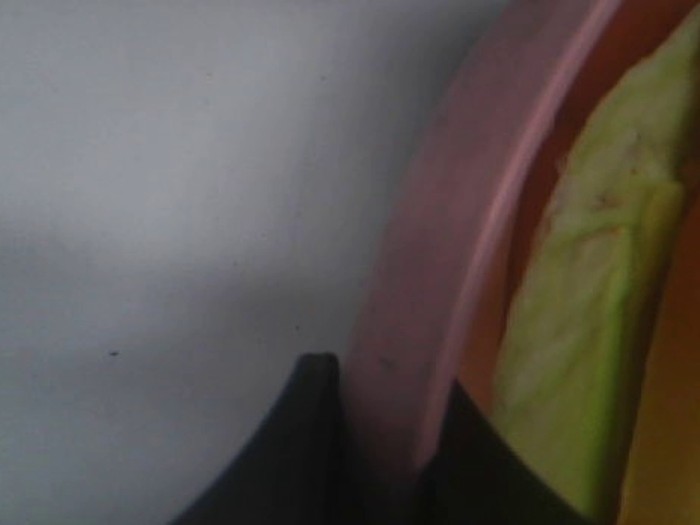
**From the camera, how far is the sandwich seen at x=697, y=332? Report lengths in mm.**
Depth: 107mm.

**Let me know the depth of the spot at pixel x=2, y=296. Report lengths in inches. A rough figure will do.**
About 6in.

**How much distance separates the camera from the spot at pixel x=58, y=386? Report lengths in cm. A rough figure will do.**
17cm, roughly.

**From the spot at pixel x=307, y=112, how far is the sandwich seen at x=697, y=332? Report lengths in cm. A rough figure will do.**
Somewhere around 11cm.

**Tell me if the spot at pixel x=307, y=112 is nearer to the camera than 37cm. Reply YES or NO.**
YES

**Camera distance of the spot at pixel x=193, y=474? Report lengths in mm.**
I'd estimate 198mm.

